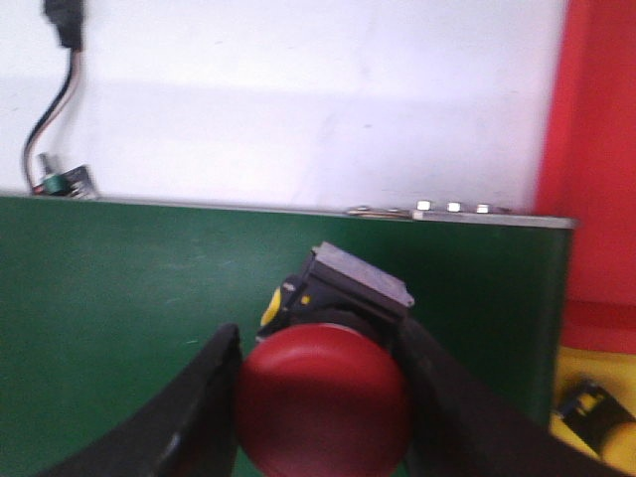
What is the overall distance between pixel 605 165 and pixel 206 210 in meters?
0.234

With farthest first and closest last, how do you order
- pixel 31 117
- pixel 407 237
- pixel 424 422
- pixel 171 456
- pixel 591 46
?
pixel 31 117
pixel 591 46
pixel 407 237
pixel 424 422
pixel 171 456

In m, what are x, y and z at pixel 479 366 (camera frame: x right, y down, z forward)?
(0.080, 0.068, 0.239)

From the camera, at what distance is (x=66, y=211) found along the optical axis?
249 mm

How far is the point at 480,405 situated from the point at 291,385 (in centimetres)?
3.3

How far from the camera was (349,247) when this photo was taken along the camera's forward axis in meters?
0.240

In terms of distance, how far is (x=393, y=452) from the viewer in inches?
3.55

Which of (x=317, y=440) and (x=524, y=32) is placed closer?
(x=317, y=440)

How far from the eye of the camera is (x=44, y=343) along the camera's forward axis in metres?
0.254

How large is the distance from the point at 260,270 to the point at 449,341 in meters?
0.099

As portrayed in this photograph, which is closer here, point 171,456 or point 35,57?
point 171,456

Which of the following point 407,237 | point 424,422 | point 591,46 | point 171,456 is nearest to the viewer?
point 171,456

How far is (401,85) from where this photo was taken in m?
0.304

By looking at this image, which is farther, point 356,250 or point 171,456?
point 356,250

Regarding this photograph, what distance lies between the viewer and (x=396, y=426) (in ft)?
0.296

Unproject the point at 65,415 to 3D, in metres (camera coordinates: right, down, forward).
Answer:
(-0.129, 0.098, 0.255)

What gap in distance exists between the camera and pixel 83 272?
0.251 m

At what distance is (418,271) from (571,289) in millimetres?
120

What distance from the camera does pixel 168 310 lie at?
0.816ft

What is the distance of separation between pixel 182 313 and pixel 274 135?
4.96 inches

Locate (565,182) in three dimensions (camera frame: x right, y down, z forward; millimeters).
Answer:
(150, -27, 295)

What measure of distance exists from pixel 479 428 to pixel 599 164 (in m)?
0.274

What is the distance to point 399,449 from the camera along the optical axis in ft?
0.299
